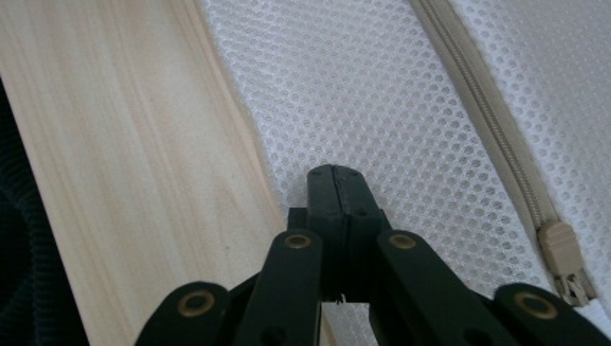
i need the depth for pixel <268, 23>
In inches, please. 4.9in
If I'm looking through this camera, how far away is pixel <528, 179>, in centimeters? 10.8cm
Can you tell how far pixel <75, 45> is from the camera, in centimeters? 12.8cm
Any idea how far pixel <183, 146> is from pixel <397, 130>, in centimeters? 8.1cm
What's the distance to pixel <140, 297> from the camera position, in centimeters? 11.4cm
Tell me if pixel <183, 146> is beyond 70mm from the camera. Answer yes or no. yes
